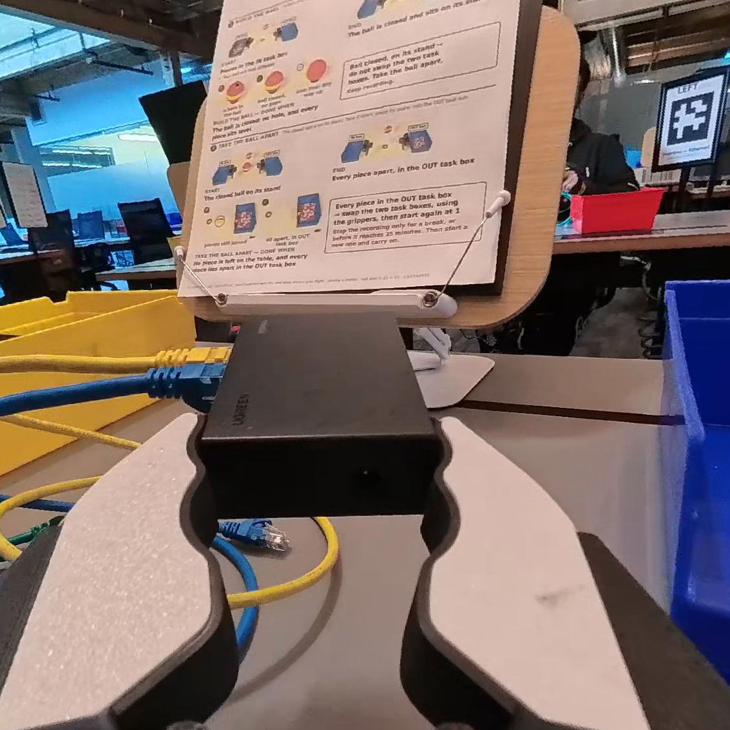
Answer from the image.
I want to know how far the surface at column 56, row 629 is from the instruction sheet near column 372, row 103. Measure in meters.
0.479 meters

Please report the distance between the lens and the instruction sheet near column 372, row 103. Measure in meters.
0.474 meters

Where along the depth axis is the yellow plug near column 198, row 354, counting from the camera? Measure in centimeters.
16.3 centimeters

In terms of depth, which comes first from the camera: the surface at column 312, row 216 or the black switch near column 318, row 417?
the black switch near column 318, row 417

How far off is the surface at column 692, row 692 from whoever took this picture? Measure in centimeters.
6.3 centimeters

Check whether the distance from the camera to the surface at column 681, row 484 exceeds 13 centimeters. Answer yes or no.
yes

